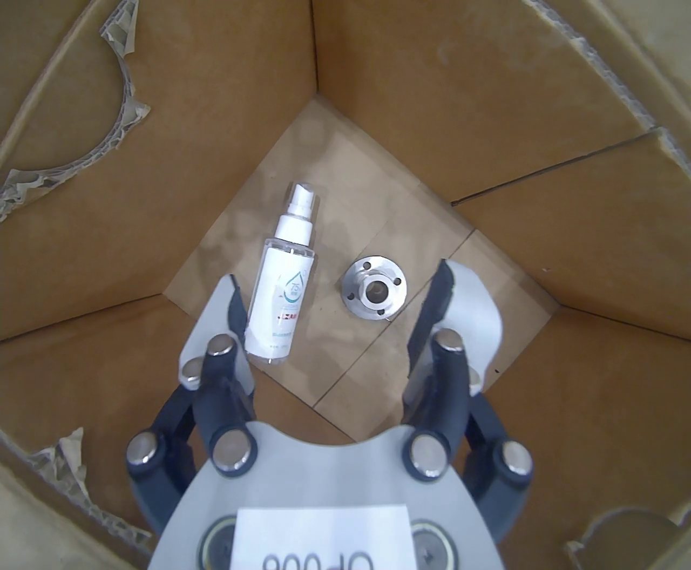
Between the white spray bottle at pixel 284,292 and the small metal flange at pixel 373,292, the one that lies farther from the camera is the small metal flange.
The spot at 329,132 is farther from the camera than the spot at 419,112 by 6.8 centimetres.
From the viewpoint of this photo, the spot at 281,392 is 22.8 centimetres away.
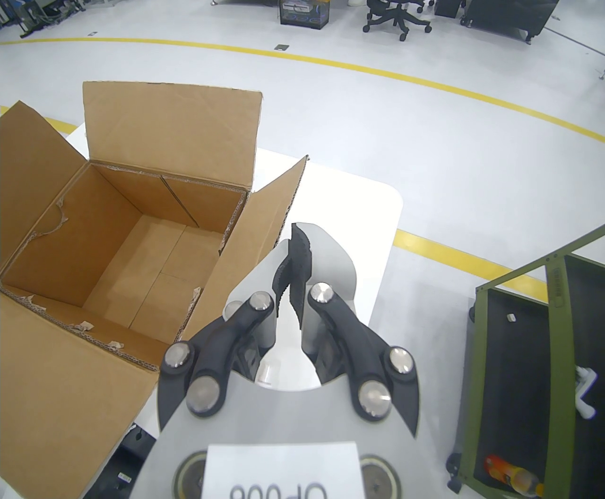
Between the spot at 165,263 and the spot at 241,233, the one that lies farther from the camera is the spot at 165,263.
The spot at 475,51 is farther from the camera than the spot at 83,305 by 148.5 centimetres.
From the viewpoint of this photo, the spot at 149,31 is 239.4 centimetres away.
